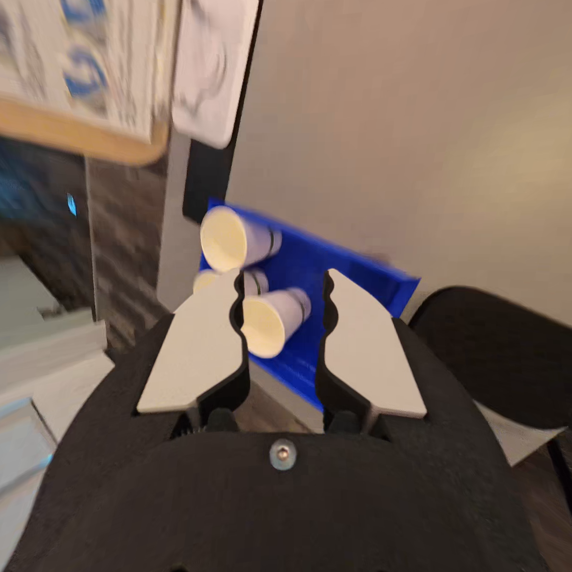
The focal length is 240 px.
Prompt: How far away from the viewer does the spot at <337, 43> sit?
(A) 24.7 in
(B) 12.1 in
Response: (B) 12.1 in

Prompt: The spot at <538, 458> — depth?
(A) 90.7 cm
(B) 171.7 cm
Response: (A) 90.7 cm

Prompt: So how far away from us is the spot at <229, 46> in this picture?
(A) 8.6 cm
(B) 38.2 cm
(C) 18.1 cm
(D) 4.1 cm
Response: (B) 38.2 cm

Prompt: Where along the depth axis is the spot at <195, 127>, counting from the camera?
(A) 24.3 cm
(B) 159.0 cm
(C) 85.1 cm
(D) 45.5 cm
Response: (D) 45.5 cm

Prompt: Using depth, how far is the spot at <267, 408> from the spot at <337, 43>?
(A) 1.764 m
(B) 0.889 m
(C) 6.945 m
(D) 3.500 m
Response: (A) 1.764 m

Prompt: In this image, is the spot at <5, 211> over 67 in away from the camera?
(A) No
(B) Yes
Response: (B) Yes

